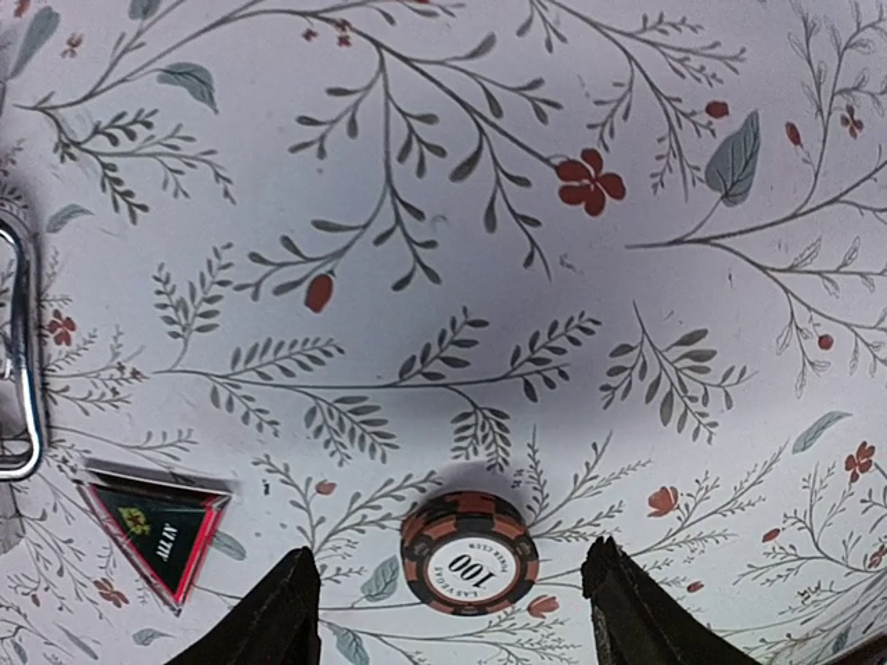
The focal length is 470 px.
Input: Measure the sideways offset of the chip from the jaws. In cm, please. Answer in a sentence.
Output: The side-to-side move that centers the gripper on the chip is 0.5cm to the right.
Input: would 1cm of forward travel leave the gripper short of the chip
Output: Yes
